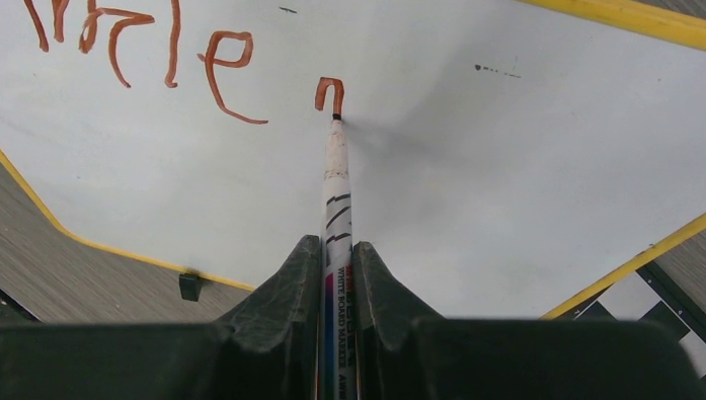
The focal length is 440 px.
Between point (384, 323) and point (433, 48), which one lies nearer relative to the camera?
point (384, 323)

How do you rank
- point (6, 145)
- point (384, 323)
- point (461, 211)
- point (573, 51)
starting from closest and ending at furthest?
point (384, 323)
point (573, 51)
point (461, 211)
point (6, 145)

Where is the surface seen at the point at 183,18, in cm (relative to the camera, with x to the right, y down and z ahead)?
(-5.8, -6.2, 14.9)

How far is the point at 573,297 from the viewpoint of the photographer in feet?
0.808

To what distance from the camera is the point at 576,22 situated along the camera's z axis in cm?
12.4

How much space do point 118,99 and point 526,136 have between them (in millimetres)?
171

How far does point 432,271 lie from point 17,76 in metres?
0.229

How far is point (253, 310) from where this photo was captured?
8.6 cm

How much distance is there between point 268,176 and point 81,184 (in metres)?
0.133

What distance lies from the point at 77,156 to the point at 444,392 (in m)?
0.259

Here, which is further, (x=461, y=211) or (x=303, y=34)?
(x=461, y=211)

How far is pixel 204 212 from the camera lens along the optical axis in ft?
0.847

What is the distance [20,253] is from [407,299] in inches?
16.00

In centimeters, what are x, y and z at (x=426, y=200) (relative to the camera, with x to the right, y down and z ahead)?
(3.4, 0.0, 20.4)

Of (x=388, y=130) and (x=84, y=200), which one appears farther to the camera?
(x=84, y=200)

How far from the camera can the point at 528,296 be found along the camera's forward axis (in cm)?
25.6

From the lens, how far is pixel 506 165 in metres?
0.175

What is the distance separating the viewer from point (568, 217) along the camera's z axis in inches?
7.55

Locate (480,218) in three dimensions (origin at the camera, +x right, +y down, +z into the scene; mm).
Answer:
(60, 9, 207)

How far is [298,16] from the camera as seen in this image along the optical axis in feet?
0.458

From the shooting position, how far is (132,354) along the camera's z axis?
32mm

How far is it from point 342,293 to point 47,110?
0.604 ft

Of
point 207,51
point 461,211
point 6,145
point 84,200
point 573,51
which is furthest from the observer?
point 84,200
